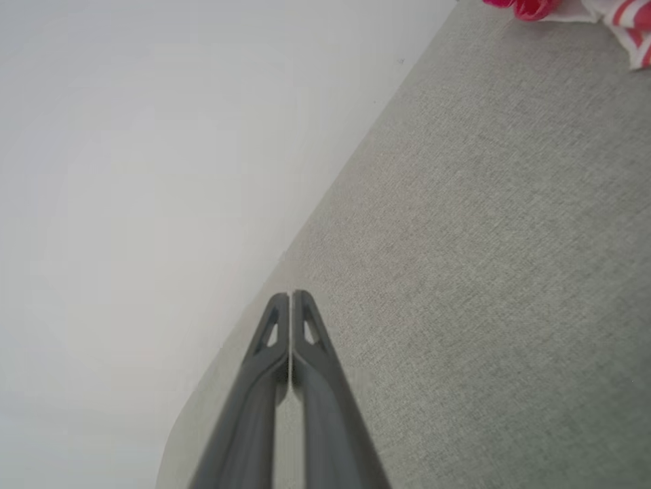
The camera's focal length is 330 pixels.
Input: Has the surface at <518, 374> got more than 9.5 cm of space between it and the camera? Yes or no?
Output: yes
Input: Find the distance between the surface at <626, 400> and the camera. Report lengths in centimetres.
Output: roughly 12.4 cm
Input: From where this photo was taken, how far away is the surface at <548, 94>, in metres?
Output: roughly 0.196 m
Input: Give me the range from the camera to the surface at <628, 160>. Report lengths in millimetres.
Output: roughly 150 mm
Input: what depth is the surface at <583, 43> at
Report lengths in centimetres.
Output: roughly 19.1 cm
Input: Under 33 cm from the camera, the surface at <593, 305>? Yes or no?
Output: yes
